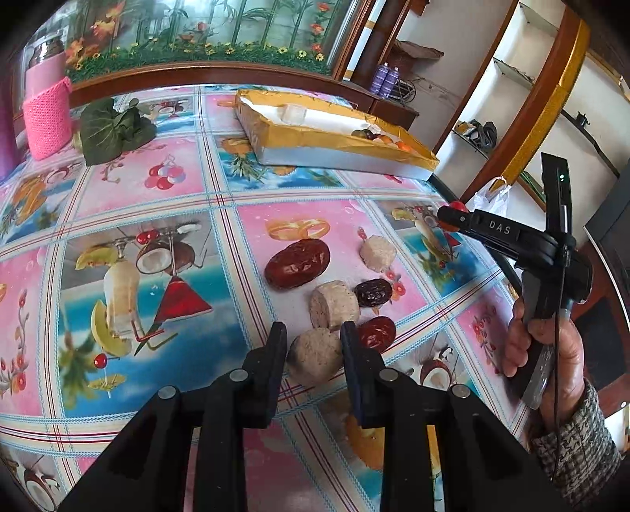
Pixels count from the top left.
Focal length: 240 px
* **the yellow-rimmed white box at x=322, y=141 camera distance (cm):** 22.7
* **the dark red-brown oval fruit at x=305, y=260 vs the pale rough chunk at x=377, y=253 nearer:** dark red-brown oval fruit
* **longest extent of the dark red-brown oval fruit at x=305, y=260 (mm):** 45
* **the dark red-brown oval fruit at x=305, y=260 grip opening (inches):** 1.0
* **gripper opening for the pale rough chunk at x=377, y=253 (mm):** 27
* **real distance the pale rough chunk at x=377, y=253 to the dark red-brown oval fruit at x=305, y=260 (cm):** 6.4
